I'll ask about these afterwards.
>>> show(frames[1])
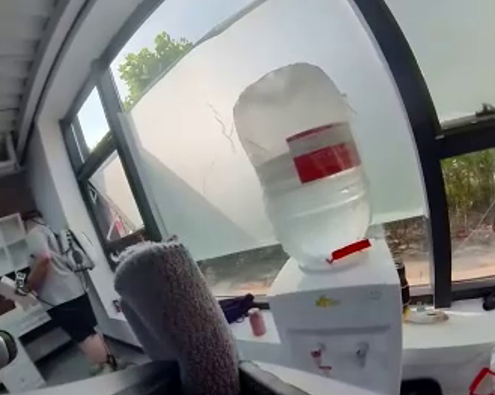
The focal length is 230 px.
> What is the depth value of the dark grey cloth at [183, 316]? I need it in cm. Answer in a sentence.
The dark grey cloth at [183, 316] sits about 7.9 centimetres away.
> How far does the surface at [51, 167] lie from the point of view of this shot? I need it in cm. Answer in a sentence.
The camera is 187.4 centimetres from the surface at [51, 167].
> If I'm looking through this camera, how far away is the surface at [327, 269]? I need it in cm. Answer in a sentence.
The depth is 53.5 centimetres.
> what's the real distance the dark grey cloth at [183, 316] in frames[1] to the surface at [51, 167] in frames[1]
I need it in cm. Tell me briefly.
Close to 267.8 centimetres.
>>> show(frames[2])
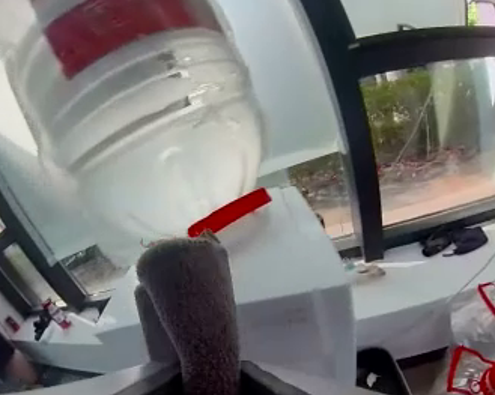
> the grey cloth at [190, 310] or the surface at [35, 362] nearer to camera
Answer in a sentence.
That's the grey cloth at [190, 310].
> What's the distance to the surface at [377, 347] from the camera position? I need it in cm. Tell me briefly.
62.3 centimetres, roughly.
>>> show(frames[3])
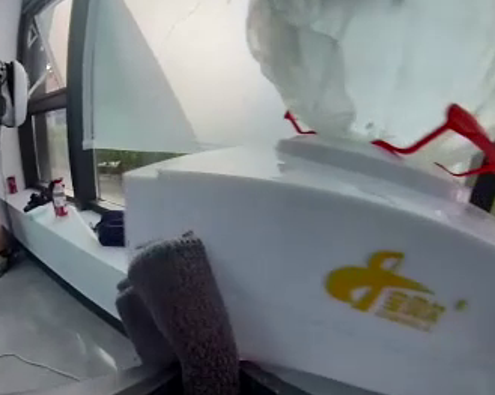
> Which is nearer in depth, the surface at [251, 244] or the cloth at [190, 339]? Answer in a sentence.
Pretty sure it's the cloth at [190, 339].
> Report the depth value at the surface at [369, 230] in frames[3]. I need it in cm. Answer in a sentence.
The camera is 8.2 centimetres from the surface at [369, 230] in frames[3].
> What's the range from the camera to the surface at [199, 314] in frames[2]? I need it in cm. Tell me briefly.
Looks like 8.2 centimetres.
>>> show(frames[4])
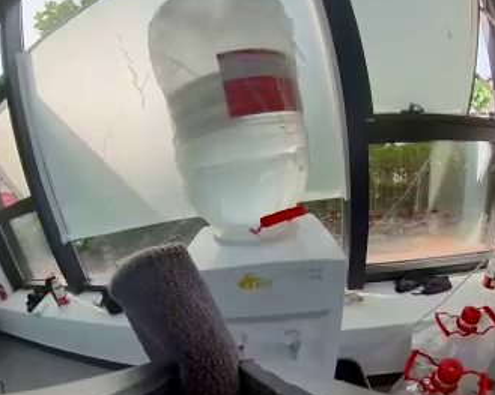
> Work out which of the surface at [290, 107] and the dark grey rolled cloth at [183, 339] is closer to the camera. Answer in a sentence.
The dark grey rolled cloth at [183, 339] is nearer the lens.
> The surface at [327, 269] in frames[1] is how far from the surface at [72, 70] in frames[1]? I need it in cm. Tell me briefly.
Estimated: 234.4 centimetres.
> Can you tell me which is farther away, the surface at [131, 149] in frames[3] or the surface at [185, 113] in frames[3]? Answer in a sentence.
My answer is the surface at [131, 149] in frames[3].
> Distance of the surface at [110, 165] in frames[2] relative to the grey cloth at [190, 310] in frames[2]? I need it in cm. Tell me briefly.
About 16.2 centimetres apart.
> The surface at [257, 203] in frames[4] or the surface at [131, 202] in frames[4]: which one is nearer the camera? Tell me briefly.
Closer: the surface at [257, 203] in frames[4]
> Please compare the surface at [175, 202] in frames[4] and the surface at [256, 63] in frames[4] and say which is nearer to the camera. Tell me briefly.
the surface at [256, 63] in frames[4]
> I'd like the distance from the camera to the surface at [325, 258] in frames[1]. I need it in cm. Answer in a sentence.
It's roughly 53.4 centimetres from the lens.
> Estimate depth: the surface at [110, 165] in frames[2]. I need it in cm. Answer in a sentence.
It's roughly 18.5 centimetres from the lens.
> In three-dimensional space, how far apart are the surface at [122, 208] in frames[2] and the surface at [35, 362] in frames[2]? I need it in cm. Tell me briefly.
Around 230.3 centimetres.
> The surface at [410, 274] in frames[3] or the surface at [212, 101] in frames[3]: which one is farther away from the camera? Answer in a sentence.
My answer is the surface at [212, 101] in frames[3].
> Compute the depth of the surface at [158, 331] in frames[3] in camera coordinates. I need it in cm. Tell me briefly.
About 8.1 centimetres.
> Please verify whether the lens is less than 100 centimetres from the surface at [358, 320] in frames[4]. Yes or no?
Yes.
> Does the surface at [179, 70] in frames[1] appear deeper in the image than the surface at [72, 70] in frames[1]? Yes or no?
No.
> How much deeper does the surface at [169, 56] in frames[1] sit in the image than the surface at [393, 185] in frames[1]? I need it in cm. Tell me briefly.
Roughly 43.4 centimetres.
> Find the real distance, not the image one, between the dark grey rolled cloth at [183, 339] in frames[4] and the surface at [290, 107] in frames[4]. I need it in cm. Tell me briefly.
Looks like 37.9 centimetres.
